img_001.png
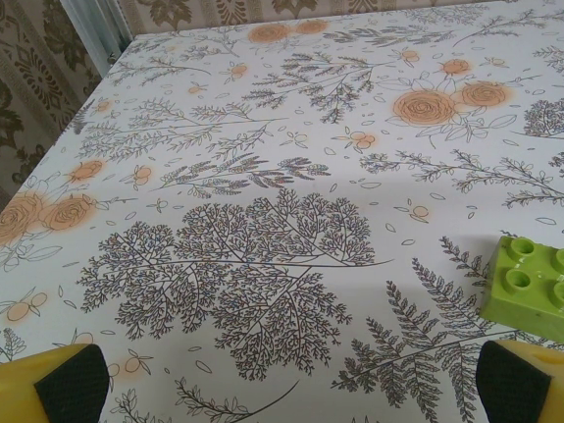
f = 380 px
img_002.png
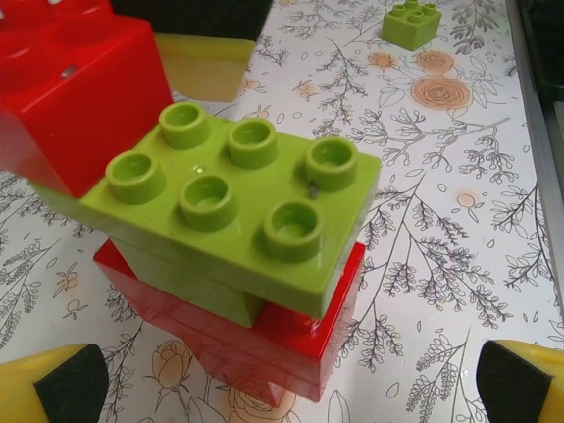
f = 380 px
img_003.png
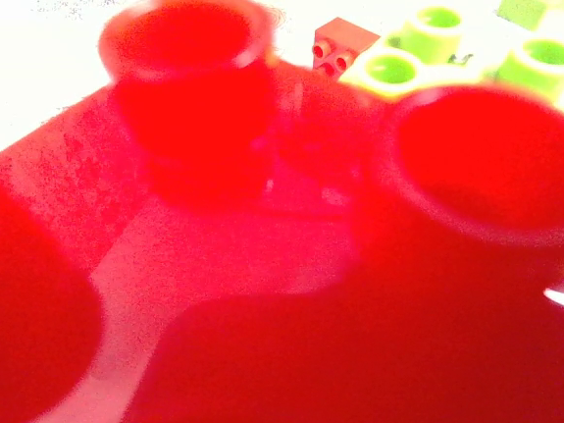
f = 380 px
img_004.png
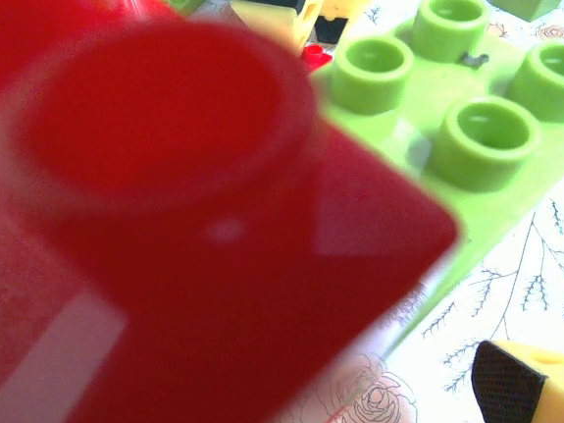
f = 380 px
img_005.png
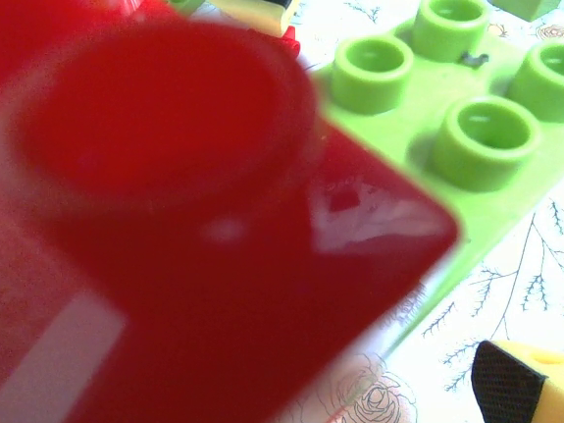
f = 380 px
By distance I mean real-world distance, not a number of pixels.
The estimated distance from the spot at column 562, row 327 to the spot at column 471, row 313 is 3 cm.
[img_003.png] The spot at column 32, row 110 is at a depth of 22 cm.
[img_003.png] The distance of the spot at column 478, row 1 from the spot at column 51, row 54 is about 30 cm.
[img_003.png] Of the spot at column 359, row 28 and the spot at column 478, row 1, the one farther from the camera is the spot at column 478, row 1.
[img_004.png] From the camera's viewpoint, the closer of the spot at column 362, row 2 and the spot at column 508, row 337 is the spot at column 508, row 337.
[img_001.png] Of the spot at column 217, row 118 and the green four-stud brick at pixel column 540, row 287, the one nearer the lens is the green four-stud brick at pixel column 540, row 287.
